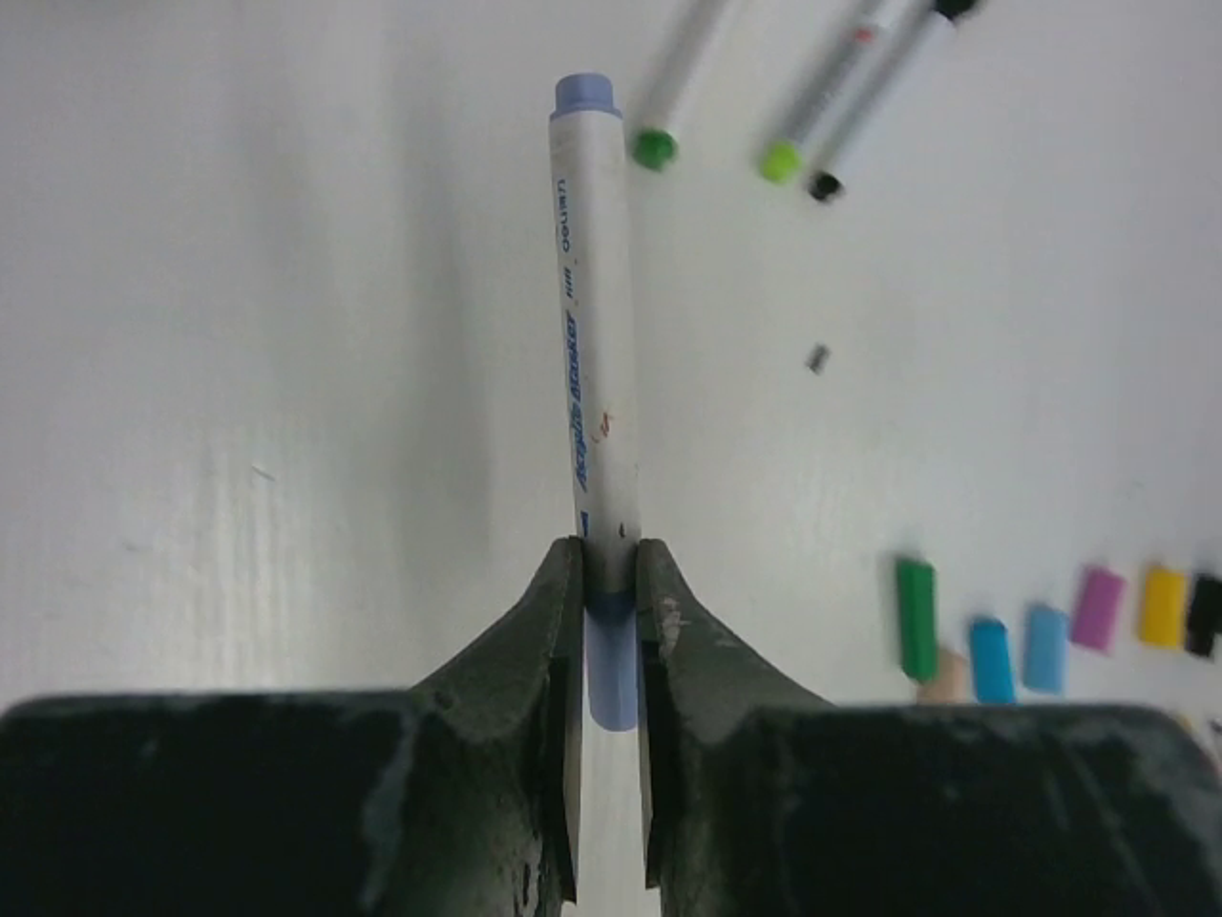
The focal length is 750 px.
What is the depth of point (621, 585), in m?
0.140
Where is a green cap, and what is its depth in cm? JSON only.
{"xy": [655, 151], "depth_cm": 20.9}
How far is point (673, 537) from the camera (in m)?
0.227
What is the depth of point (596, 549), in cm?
13.9
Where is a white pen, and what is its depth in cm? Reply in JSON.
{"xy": [587, 123], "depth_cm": 12.4}
